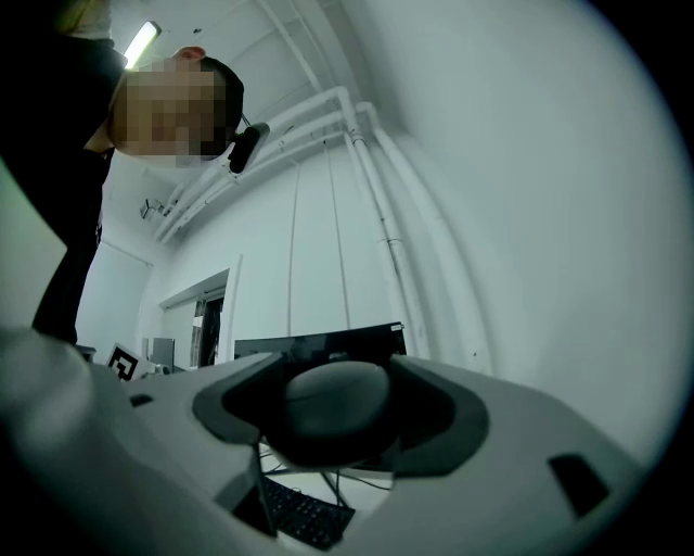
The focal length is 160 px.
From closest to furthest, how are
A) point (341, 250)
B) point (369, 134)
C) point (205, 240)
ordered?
1. point (341, 250)
2. point (369, 134)
3. point (205, 240)

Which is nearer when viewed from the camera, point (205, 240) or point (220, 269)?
point (220, 269)

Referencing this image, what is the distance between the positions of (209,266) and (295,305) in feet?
3.67

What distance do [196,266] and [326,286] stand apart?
1.60m

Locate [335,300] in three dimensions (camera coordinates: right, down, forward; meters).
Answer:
(-0.029, 0.096, 0.723)

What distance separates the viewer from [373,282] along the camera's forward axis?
2.260 ft

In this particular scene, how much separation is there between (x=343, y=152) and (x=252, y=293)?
1273 millimetres

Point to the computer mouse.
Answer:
(331, 402)

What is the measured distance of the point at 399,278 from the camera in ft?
1.86

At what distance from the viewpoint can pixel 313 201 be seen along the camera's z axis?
3.364 ft

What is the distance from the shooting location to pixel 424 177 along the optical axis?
31.04 inches

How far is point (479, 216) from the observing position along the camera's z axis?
1.884 ft

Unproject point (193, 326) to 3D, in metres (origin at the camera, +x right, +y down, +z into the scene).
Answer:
(-1.605, 0.516, 1.382)

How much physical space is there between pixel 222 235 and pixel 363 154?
1435 millimetres

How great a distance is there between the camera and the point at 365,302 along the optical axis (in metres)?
0.67

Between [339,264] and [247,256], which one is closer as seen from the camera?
[339,264]

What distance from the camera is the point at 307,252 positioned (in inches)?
34.72

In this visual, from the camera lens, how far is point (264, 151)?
1179 mm
